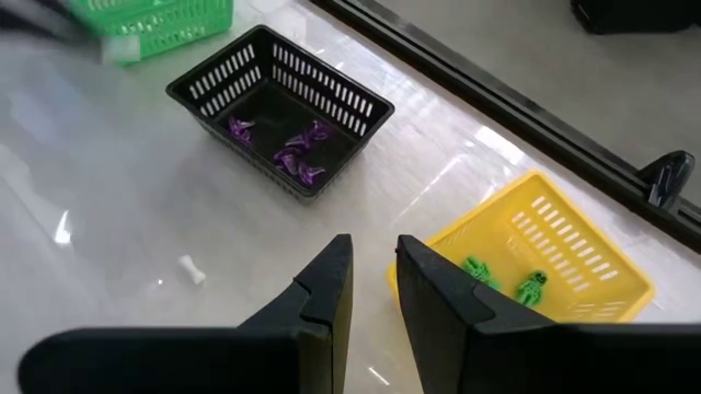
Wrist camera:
> how far apart the spot at (276, 172) and the spot at (466, 238)
(Unit: centimetres) Digits only.
16.0
> Could you check if the spot at (223, 301) is closer to the camera than 50 cm? (yes/no)
yes
> In terms of distance from the camera, does the spot at (593, 193) exceed the spot at (466, 238)? (yes/no)
yes
